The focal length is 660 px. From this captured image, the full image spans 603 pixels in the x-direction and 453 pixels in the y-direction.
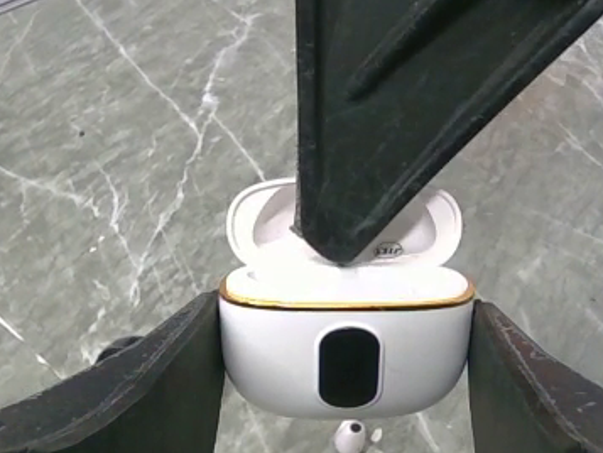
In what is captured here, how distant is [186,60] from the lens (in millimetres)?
614

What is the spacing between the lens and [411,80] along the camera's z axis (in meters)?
0.129

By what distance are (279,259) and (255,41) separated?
51.8 centimetres

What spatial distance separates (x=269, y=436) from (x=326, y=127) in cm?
24.9

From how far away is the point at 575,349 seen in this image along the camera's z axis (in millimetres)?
365

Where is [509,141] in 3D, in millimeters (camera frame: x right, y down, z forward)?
(162, -67, 502)

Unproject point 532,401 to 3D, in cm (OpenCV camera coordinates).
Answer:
(3.1, 2.3, 8.5)

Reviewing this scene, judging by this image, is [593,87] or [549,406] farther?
[593,87]

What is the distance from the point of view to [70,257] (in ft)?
1.467

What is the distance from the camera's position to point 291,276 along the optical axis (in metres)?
0.137

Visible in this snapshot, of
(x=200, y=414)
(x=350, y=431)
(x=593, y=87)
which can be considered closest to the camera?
(x=200, y=414)

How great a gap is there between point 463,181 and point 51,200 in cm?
29.4

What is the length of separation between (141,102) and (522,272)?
13.52 inches

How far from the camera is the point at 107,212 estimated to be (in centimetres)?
47.7

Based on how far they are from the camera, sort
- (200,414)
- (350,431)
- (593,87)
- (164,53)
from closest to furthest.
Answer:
(200,414), (350,431), (593,87), (164,53)

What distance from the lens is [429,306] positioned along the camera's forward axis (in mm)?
129

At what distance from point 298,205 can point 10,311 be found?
334 millimetres

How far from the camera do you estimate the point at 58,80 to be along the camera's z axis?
0.602 m

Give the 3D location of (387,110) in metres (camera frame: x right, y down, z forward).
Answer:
(0.017, -0.023, 0.131)

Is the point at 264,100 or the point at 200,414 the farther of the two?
the point at 264,100

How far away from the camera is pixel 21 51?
63.9 centimetres

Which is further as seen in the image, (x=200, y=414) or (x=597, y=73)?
(x=597, y=73)

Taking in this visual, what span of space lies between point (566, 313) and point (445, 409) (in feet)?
0.333
